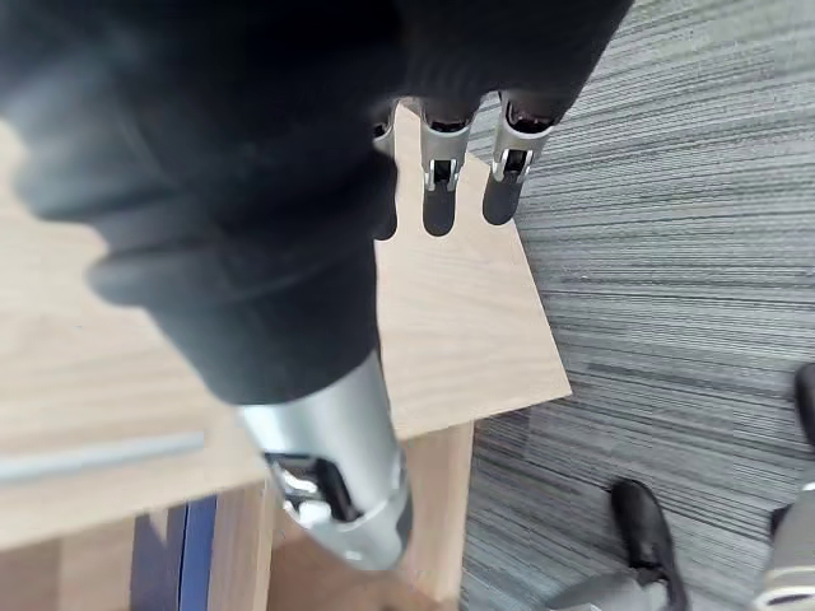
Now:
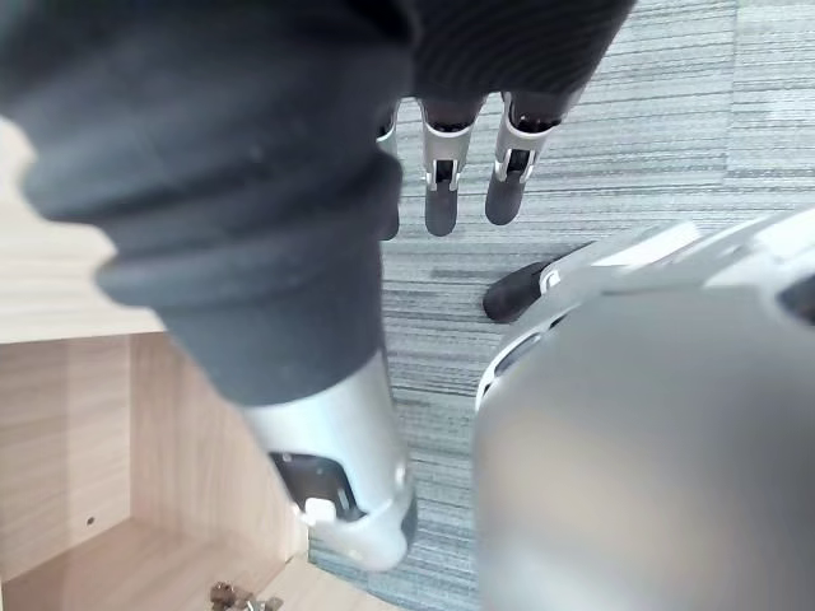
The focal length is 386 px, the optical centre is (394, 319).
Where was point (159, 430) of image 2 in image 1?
hidden
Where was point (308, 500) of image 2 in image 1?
on the gripper
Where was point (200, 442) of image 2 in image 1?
hidden
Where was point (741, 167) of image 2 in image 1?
out of view
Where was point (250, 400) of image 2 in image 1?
on the gripper
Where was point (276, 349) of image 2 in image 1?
on the gripper
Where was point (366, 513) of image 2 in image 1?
on the gripper
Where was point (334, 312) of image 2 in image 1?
on the gripper
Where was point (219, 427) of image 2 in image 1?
hidden
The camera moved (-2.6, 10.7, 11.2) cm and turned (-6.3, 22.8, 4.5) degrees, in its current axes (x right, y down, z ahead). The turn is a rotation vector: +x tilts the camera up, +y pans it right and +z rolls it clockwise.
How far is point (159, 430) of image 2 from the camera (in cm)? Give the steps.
In image 1: hidden, so can't triangulate
Depth by eye: about 72.3 cm
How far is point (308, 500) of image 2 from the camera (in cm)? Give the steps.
In image 1: it moves with the camera, so can't triangulate
Depth by eye: about 5.9 cm
